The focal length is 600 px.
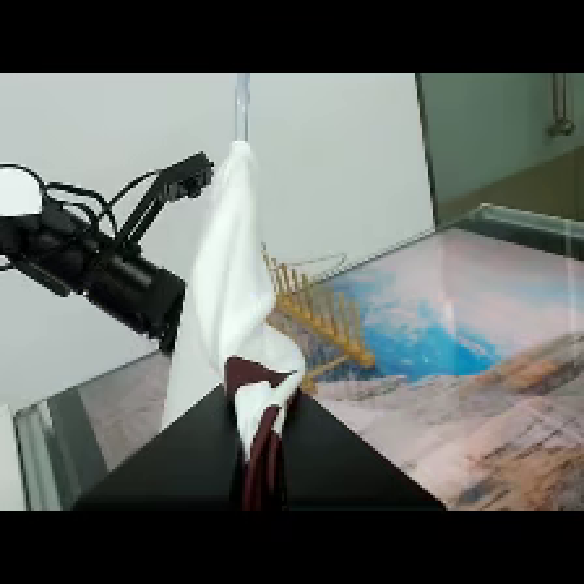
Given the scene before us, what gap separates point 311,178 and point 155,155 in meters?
0.330

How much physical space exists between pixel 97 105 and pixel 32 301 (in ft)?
1.124

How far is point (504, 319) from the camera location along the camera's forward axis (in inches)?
37.30

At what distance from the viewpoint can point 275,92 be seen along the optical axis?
3.541 feet

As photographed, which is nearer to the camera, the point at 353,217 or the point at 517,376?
the point at 517,376

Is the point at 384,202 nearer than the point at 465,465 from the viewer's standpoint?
No

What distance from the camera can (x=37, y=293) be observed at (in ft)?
3.350

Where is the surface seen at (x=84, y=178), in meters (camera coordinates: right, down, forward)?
(-0.271, -0.234, 0.964)

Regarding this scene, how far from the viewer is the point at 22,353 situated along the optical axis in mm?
1039

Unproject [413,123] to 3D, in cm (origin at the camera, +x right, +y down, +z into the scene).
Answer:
(32.6, -40.4, 121.0)

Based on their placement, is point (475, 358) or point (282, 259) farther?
point (282, 259)

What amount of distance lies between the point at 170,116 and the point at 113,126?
9.6 cm

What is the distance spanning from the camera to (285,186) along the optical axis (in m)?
1.156

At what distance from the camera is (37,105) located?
2.968 ft

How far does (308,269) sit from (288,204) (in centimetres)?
14.3

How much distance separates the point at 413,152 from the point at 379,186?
3.88 inches

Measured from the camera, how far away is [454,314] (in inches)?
39.43

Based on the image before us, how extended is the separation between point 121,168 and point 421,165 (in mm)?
639

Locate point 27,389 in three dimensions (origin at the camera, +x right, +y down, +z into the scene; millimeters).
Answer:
(-400, 118, 1060)

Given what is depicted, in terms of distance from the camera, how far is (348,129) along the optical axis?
3.809 feet

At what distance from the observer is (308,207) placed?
1.192 metres
